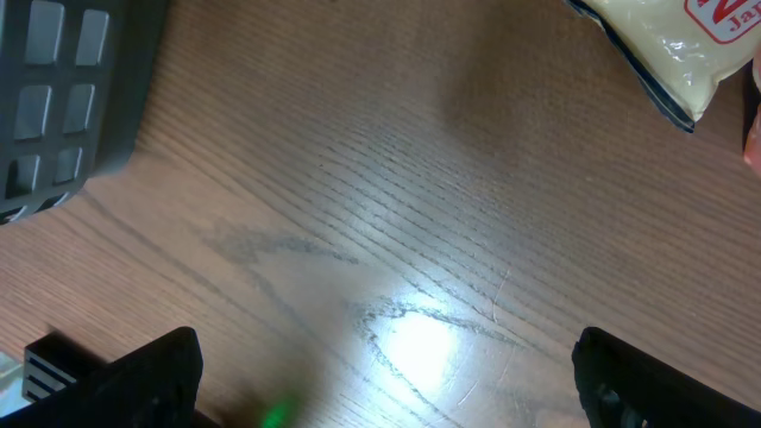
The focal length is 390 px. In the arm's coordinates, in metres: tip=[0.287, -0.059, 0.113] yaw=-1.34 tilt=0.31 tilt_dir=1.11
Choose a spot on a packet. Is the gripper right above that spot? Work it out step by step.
Packet: pixel (685, 41)
Spot straight below the gripper: (436, 218)
Gap right in the picture: about 0.087 m
Gap up in the picture: about 0.081 m
Picture right, in the arm's axes = (cos(yaw), sin(yaw)) = (cos(-1.34), sin(-1.34)) = (0.229, -0.973)
Picture up, in the arm's axes = (-sin(yaw), cos(yaw)) = (0.973, 0.229)
Move = gap right * picture right + gap up * picture up = 0.087 * (0.229, -0.973) + 0.081 * (0.973, 0.229) = (0.099, -0.066) m
New position = tip + move = (0.287, -0.059) + (0.099, -0.066) = (0.386, -0.125) m
Length of the move = sqrt(0.099^2 + (-0.066)^2) = 0.119 m
Lined up (within 0.02 m)? 0.119 >= 0.02, so no
